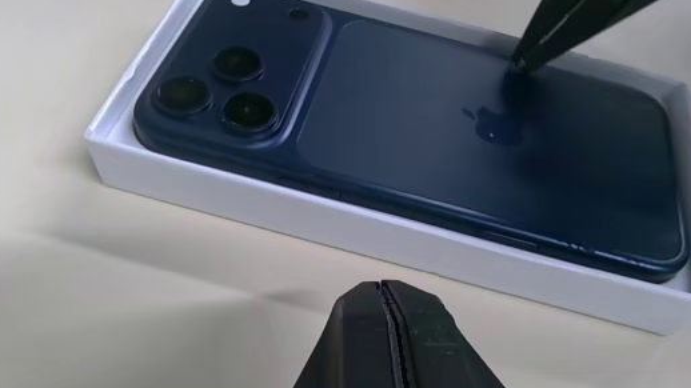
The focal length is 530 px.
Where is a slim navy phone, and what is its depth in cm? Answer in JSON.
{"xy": [276, 90], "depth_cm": 14.4}
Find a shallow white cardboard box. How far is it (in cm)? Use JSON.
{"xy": [659, 310], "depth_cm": 13.0}
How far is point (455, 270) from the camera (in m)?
0.134
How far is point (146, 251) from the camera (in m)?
0.133
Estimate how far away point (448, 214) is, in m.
0.130
